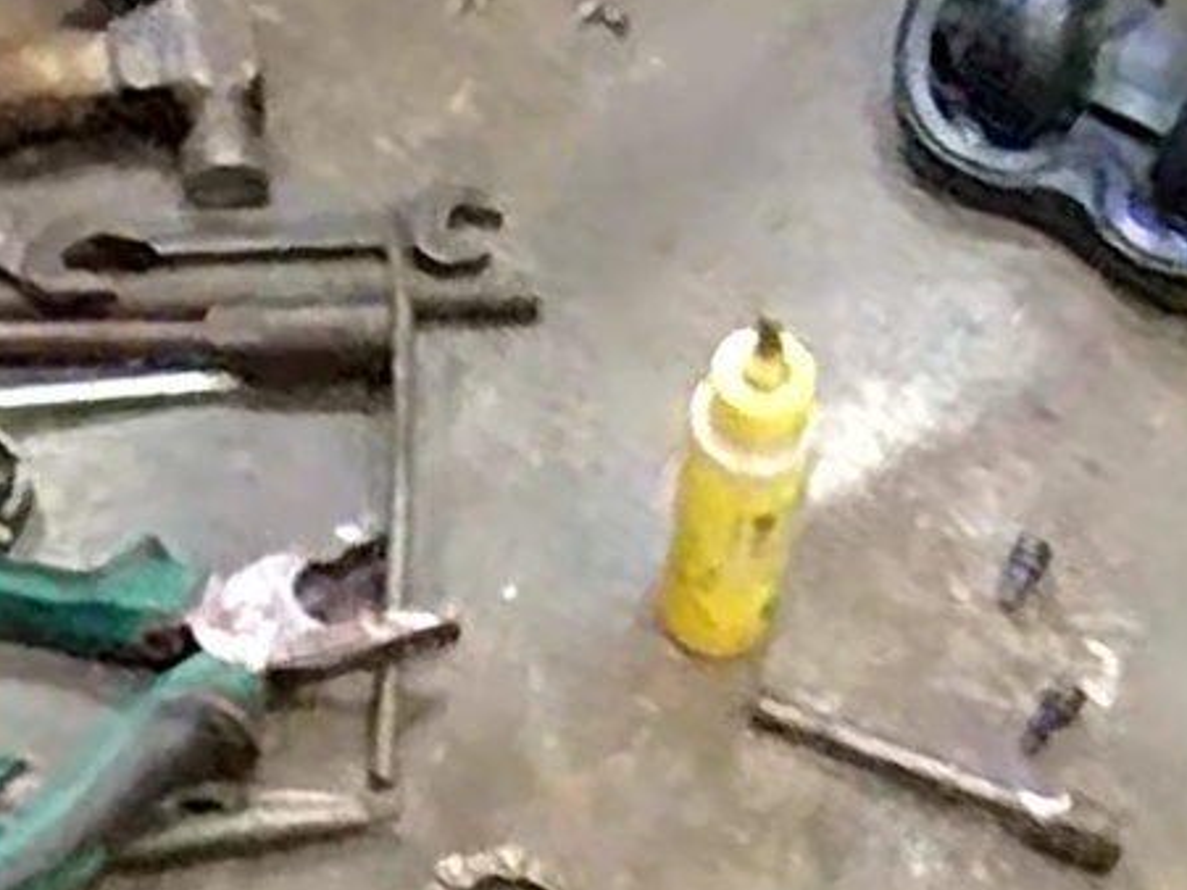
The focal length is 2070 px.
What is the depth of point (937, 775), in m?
0.502
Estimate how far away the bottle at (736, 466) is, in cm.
48.7
